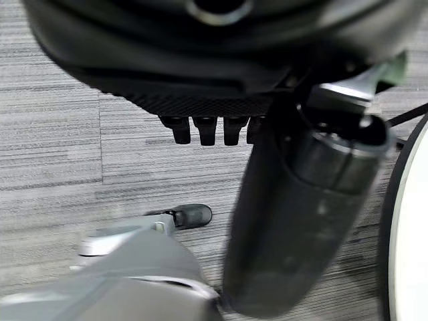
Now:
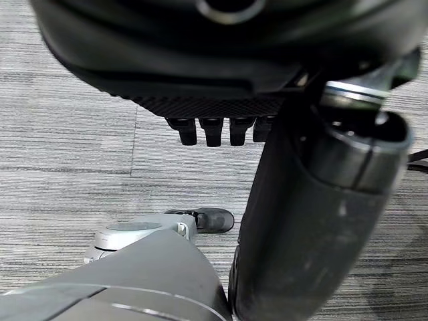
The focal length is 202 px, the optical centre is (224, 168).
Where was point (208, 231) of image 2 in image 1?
[188, 226]
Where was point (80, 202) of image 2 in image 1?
[54, 217]
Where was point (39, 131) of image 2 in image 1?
[1, 149]
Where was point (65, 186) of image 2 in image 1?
[36, 203]
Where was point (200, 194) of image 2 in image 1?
[176, 192]
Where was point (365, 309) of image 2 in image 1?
[338, 275]
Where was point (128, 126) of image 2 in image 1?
[92, 133]
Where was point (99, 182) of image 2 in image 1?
[71, 193]
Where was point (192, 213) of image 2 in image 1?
[169, 212]
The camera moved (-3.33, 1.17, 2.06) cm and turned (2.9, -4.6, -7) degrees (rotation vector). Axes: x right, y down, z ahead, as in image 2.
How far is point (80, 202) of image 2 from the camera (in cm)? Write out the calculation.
In image 1: (54, 217)
Lens distortion: small
Without the rotation = (54, 217) rotated by (-2.9, 4.6, 7) degrees = (73, 205)
Parallax in x = 73 - 80 = -7 px, too small to triangulate
Estimated depth ≈ 54.6 cm
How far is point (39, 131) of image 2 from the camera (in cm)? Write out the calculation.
In image 1: (1, 149)
Lens distortion: too large to triangulate
Estimated depth ≈ 57.1 cm
